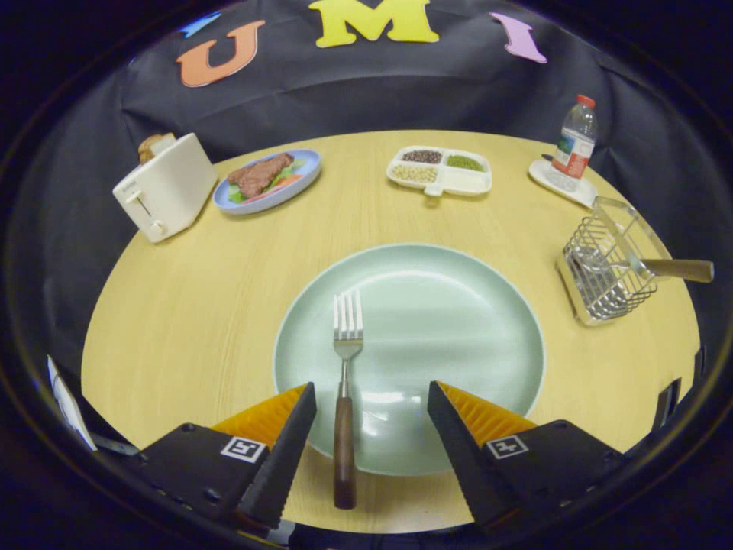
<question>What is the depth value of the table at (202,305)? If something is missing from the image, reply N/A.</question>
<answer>22.9 centimeters</answer>
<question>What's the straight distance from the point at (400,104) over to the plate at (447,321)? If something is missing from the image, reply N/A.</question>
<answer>73.2 centimeters</answer>
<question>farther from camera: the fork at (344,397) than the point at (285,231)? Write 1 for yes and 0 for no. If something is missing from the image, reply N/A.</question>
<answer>0</answer>
